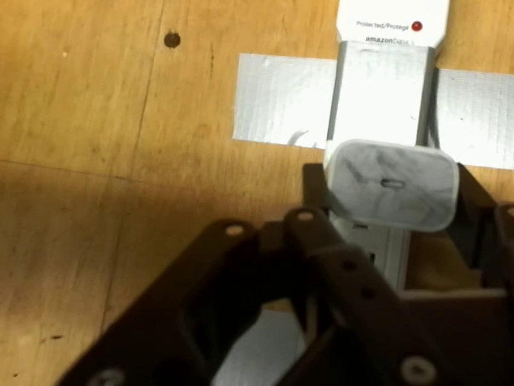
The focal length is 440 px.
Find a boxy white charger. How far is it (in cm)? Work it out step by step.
Location: (391, 199)
Opposite edges: (326, 177), (457, 193)
Size in pixels = sqrt((457 - 326)^2 + (193 - 177)^2) = 132 px
Physical size: about 4.5 cm
Distance = focal length * physical size / size in pixels = 440 * 4.5 / 132 = 15.0 cm
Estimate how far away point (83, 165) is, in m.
0.251
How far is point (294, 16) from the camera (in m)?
0.243
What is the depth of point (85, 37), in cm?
25.9
